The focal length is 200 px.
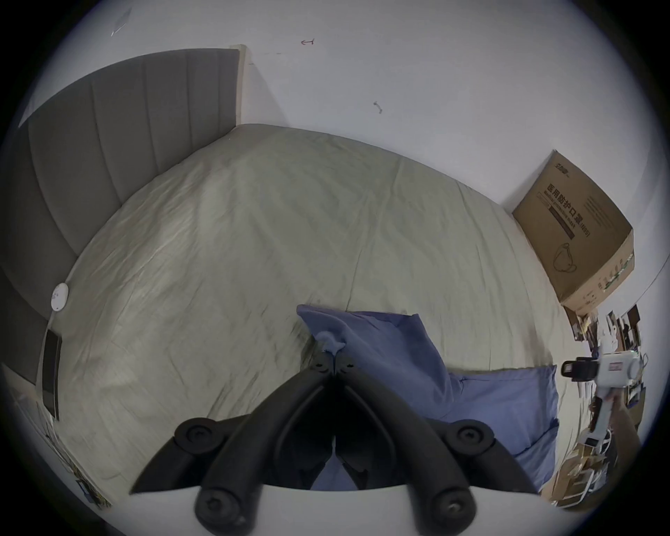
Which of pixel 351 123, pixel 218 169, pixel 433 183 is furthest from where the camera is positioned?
pixel 351 123

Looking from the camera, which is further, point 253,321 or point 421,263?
point 421,263

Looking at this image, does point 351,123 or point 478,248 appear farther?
point 351,123

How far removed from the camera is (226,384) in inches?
6.42

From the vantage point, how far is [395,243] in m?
0.349

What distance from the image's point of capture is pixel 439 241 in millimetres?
390

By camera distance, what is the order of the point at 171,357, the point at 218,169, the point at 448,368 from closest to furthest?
the point at 171,357, the point at 448,368, the point at 218,169

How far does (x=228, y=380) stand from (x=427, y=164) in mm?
993

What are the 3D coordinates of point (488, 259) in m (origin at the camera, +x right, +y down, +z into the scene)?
(0.392, -0.025, 0.411)

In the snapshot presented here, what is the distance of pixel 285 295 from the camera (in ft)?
0.793

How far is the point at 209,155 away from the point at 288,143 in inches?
10.02

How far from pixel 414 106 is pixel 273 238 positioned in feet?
2.553

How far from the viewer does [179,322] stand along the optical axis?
18.6 cm

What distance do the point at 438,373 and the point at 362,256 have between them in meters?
0.203

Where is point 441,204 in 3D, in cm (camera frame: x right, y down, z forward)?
(31.4, -19.0, 51.3)

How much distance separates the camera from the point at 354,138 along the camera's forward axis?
727mm

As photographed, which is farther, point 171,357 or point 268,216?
point 268,216

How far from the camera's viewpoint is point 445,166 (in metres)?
0.747

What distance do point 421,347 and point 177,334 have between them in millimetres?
296

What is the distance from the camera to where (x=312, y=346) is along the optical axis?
0.210 meters

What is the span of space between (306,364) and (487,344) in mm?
299

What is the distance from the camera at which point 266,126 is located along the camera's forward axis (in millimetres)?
669

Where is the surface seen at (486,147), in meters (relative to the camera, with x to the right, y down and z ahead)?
(0.684, -0.552, 0.614)
